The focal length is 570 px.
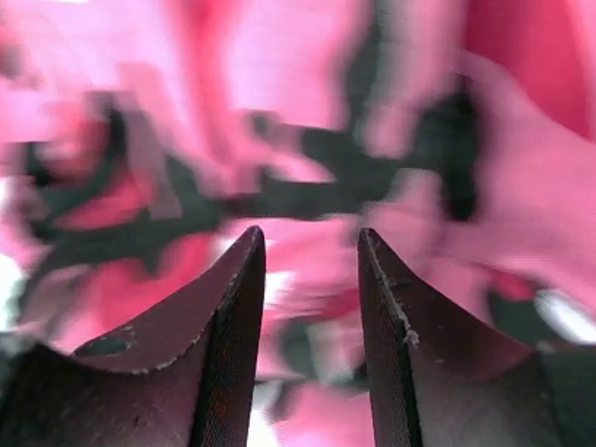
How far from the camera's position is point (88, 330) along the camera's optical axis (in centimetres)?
20.4

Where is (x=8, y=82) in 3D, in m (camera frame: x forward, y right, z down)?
(0.275, -0.140, -0.068)

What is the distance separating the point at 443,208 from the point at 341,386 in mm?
69

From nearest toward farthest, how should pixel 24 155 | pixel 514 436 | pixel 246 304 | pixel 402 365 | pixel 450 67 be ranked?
pixel 514 436, pixel 402 365, pixel 246 304, pixel 450 67, pixel 24 155

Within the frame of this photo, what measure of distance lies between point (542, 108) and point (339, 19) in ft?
0.21

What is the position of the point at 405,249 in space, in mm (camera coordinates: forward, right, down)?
(183, 34, 8)

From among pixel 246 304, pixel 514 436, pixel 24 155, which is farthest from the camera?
pixel 24 155

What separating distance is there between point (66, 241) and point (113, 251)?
1.03 inches

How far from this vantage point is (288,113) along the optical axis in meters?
0.18

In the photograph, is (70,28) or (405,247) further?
(70,28)

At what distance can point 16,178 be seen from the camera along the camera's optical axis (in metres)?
0.26

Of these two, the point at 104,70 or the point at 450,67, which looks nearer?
the point at 450,67

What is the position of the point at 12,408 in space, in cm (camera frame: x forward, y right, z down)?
(3.5, -1.7, 1.1)

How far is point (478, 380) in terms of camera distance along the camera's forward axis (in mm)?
43

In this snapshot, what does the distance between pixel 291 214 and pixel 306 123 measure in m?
0.03

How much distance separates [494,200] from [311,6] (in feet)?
0.26

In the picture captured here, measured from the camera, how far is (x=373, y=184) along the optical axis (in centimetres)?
18.0

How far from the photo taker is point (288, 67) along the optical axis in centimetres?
17.9

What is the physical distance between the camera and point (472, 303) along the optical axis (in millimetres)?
174

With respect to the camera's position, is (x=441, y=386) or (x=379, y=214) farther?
(x=379, y=214)

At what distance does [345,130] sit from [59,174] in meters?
0.13

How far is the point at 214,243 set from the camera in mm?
207

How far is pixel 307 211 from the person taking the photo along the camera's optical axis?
196 mm
